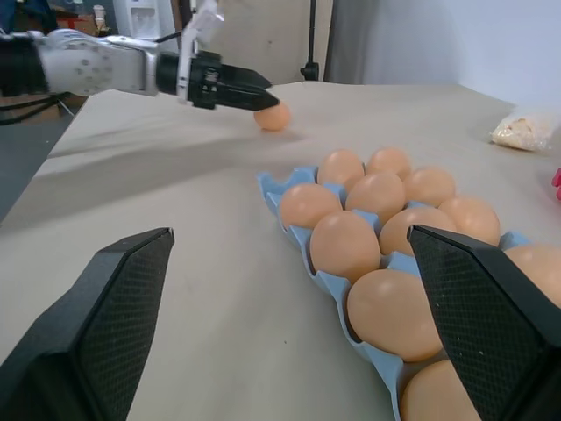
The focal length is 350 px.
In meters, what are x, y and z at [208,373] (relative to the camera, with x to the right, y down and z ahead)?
(-0.035, 0.085, 0.180)

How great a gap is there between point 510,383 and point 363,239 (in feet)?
0.47

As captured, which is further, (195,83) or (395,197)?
(195,83)

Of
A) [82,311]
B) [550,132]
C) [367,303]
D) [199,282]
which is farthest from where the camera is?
[550,132]

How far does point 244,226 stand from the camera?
0.29 meters

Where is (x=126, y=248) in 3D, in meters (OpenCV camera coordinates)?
(-0.034, 0.009, 0.078)

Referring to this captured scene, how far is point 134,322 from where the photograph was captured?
7.5 cm

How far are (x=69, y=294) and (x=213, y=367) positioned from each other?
13.7 cm

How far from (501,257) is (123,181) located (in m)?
0.34

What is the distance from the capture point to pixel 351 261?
0.647ft

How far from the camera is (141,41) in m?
0.38

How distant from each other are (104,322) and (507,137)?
549 mm

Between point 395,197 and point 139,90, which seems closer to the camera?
point 395,197

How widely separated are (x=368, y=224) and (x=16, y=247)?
260mm

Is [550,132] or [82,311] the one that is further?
[550,132]

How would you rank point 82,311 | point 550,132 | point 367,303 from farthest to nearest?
1. point 550,132
2. point 367,303
3. point 82,311

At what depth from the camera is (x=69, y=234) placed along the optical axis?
0.28 m

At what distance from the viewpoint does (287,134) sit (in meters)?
0.47

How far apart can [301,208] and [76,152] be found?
31.0 centimetres

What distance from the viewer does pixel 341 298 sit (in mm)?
181

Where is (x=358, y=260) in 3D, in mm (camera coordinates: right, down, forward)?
(47, 29, 198)

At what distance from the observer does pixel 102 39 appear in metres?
0.36

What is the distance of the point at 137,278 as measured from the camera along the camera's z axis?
0.08 metres
